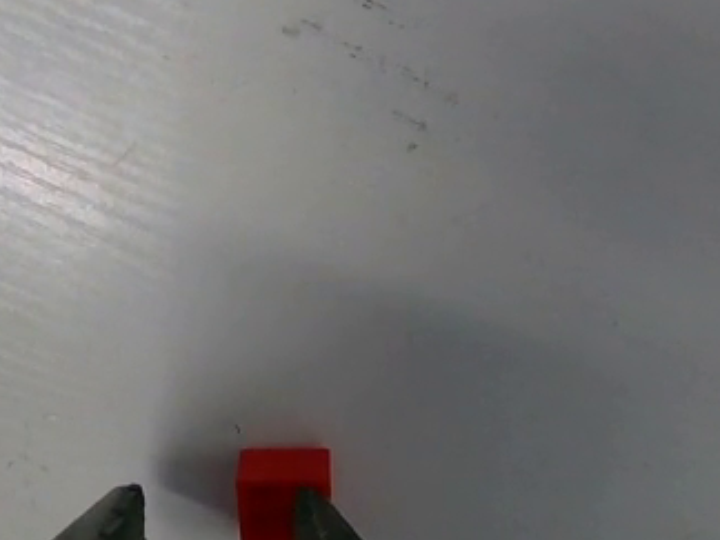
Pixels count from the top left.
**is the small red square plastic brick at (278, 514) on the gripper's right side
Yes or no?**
yes

